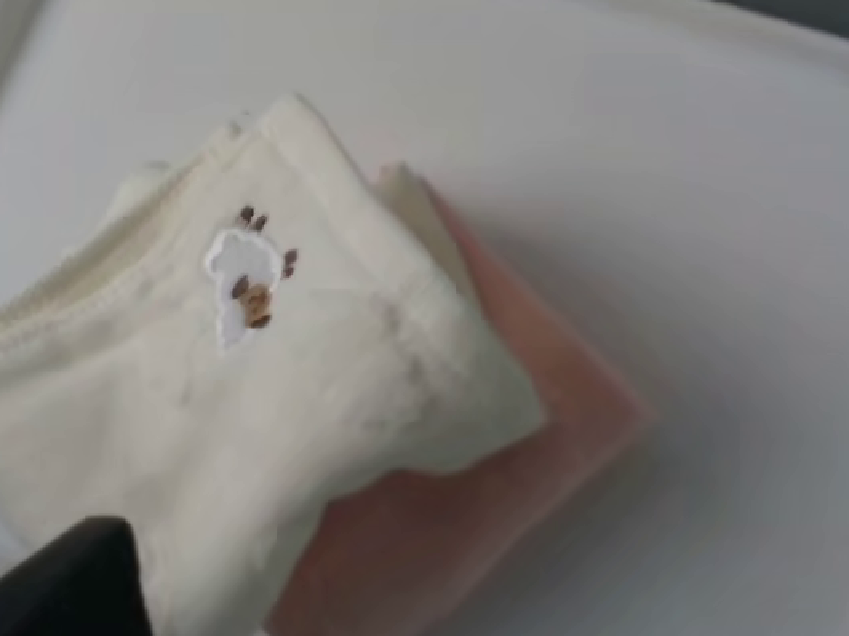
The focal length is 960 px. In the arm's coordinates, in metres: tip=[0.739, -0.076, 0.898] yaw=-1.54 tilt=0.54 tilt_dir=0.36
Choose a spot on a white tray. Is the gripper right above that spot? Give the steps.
White tray: pixel (745, 197)
Where the gripper would land: (602, 466)
Error right in the picture ≈ 0.046 m
Error up in the picture ≈ 0.084 m
Picture right, in the arm's axes = (cos(yaw), sin(yaw)) = (cos(-1.54), sin(-1.54)) = (0.031, -1.000)
Picture up, in the arm's axes = (-sin(yaw), cos(yaw)) = (1.000, 0.031)
Move = error right × picture right + error up × picture up = 0.046 × (0.031, -1.000) + 0.084 × (1.000, 0.031) = (0.085, -0.043) m
Goal = tip + move = (0.739, -0.076) + (0.085, -0.043) = (0.824, -0.119) m
Distance to move = √(0.085² + (-0.043)²) = 0.095 m
Lined up (within 0.02 m)? 0.095 ≥ 0.02, so no
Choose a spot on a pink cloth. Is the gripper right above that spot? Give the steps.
Pink cloth: pixel (402, 550)
Where the gripper would land: (602, 466)
Error right in the picture ≈ -0.058 m
Error up in the picture ≈ -0.023 m
Picture right, in the arm's axes = (cos(yaw), sin(yaw)) = (cos(-1.54), sin(-1.54)) = (0.031, -1.000)
Picture up, in the arm's axes = (-sin(yaw), cos(yaw)) = (1.000, 0.031)
Move = error right × picture right + error up × picture up = -0.058 × (0.031, -1.000) + (-0.023) × (1.000, 0.031) = (-0.025, 0.057) m
Goal = tip + move = (0.739, -0.076) + (-0.025, 0.057) = (0.714, -0.019) m
Distance to move = √((-0.025)² + 0.057²) = 0.062 m
Lined up (within 0.02 m)? 0.062 ≥ 0.02, so no
